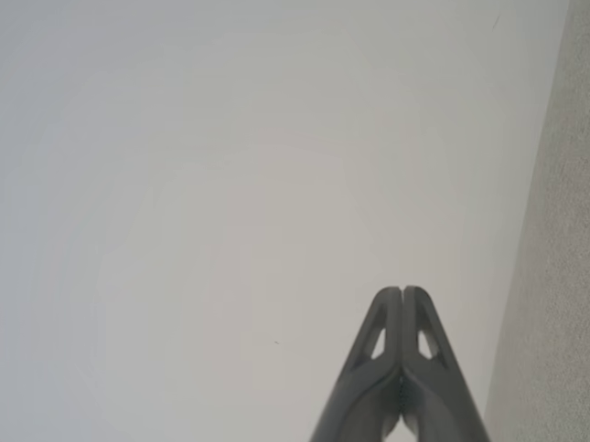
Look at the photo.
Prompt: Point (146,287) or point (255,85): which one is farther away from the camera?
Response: point (146,287)

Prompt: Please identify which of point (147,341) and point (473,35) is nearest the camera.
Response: point (473,35)

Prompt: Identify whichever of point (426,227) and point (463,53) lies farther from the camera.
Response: point (426,227)

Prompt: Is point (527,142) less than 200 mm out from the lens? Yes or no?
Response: no

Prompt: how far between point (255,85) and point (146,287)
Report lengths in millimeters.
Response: around 323 mm

